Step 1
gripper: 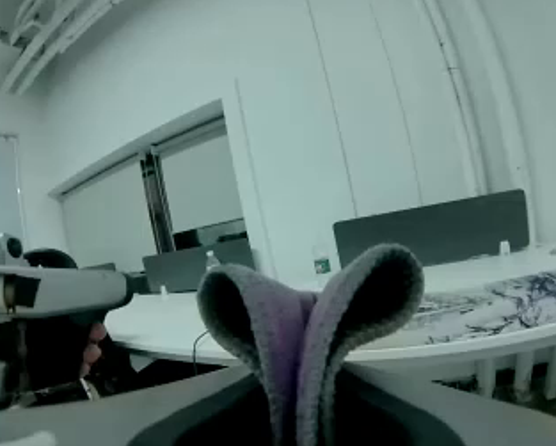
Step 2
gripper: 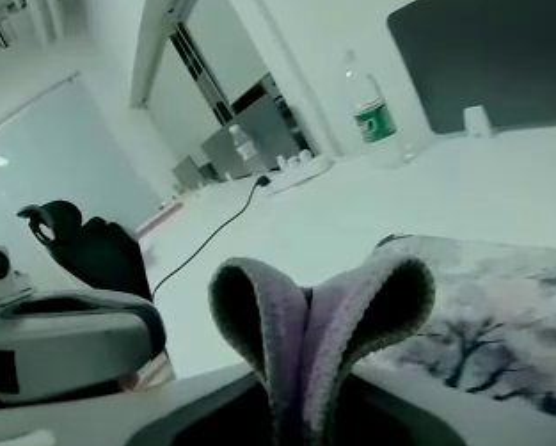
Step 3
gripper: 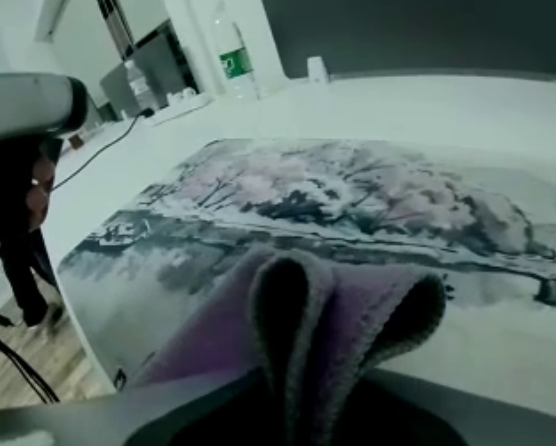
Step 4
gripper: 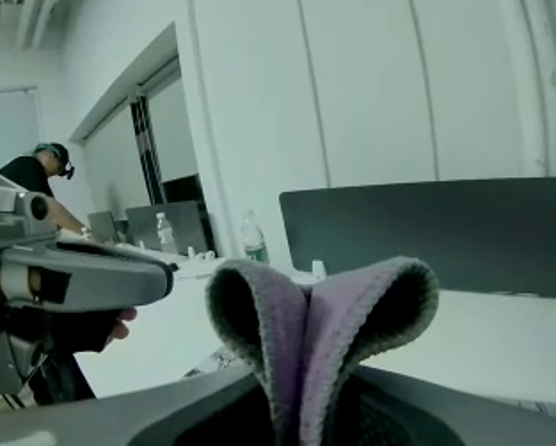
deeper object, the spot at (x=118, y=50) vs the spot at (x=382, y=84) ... spot at (x=118, y=50)
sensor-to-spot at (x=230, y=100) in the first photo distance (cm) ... 137
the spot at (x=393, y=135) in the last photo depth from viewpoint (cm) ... 62
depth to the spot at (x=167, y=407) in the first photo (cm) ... 7
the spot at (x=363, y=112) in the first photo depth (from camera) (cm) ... 114
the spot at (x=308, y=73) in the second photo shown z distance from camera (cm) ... 73
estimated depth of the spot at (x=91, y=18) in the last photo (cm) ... 152
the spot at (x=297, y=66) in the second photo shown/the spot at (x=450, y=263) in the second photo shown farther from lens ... spot at (x=297, y=66) in the second photo shown
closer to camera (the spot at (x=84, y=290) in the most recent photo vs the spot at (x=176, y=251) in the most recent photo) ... spot at (x=84, y=290) in the most recent photo
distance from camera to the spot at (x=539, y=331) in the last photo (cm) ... 33
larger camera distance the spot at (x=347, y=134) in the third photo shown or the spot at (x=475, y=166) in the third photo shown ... spot at (x=347, y=134) in the third photo shown
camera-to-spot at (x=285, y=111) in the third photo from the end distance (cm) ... 80
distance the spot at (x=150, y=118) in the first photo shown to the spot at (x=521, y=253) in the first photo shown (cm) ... 212
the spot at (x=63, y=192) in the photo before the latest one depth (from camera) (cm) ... 58
